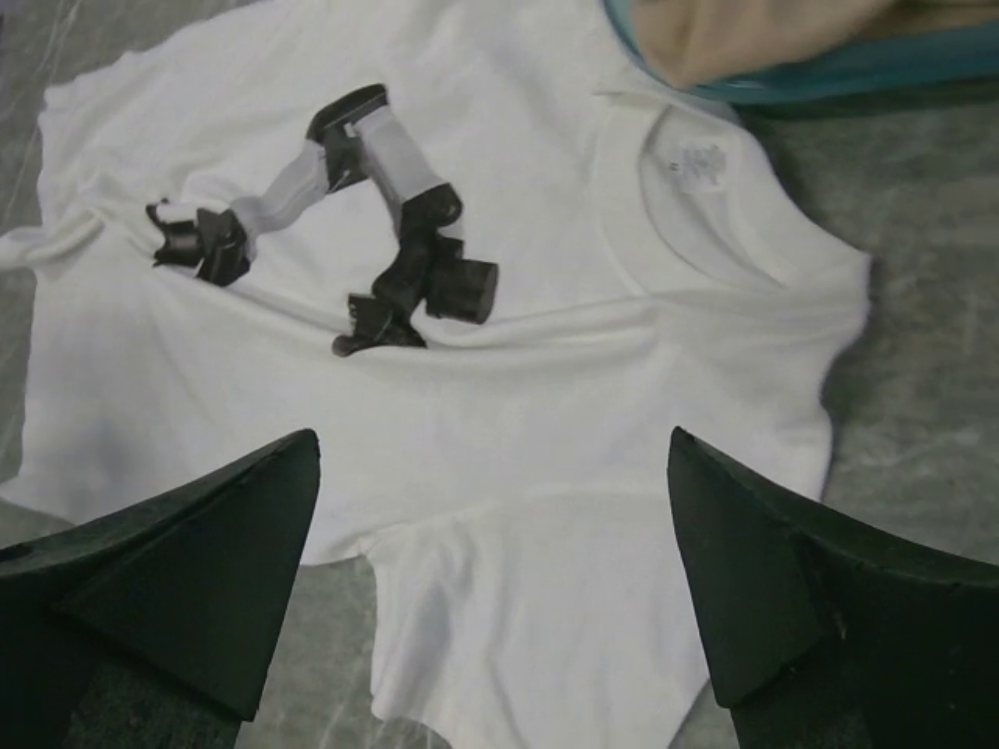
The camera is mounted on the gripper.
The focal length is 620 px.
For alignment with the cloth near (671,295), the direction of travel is right.
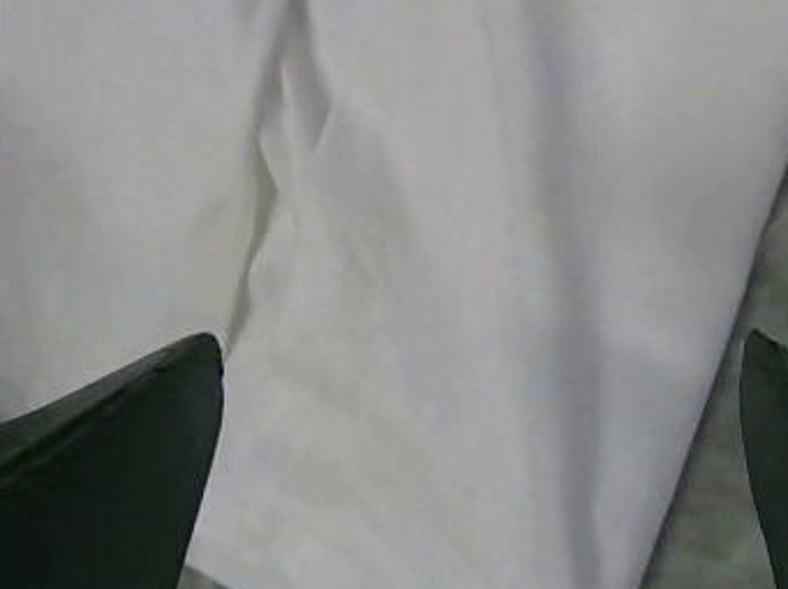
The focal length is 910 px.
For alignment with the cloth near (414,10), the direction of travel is left.
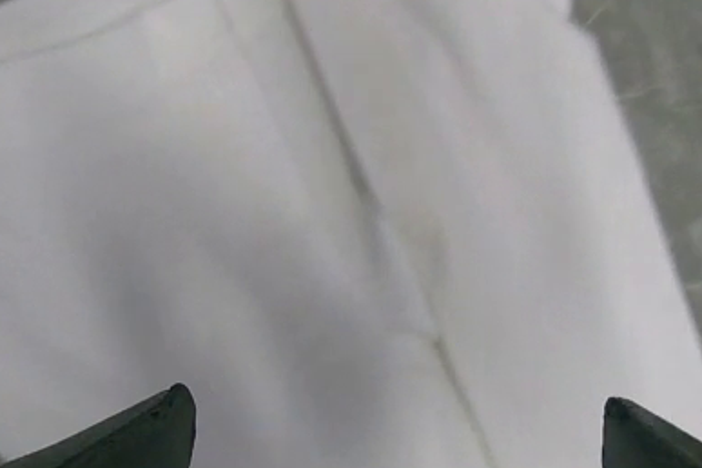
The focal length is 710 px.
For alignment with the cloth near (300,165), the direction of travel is left.
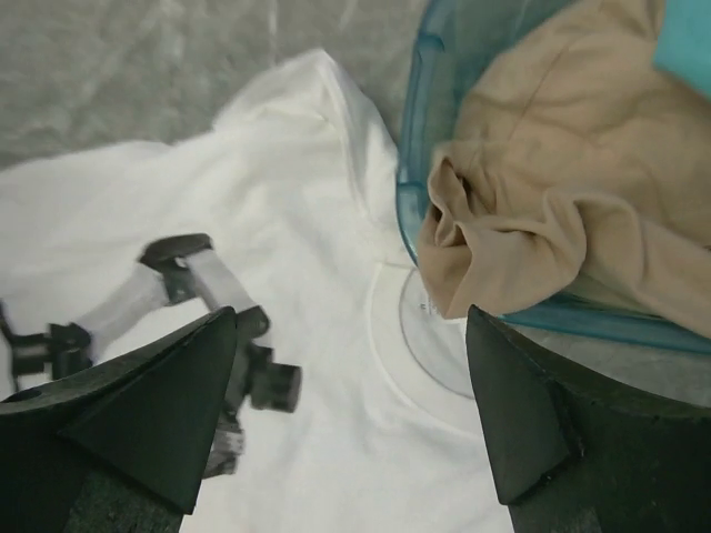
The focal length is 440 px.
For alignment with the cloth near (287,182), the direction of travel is left.
